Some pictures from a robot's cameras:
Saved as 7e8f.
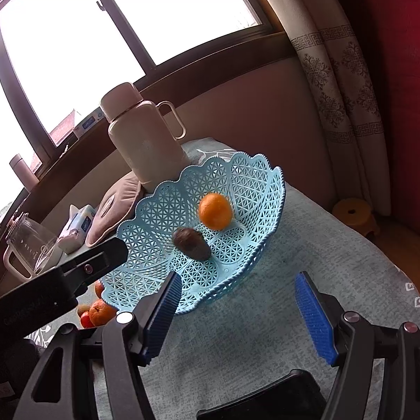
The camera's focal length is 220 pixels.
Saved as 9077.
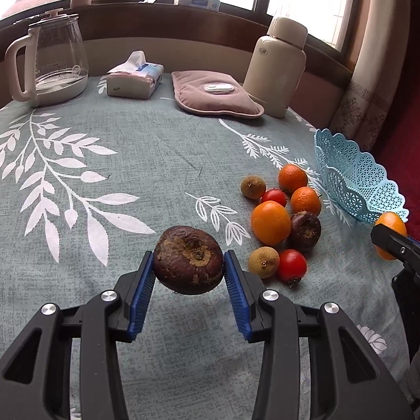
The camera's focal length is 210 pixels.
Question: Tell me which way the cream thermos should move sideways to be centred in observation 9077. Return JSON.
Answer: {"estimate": "left"}

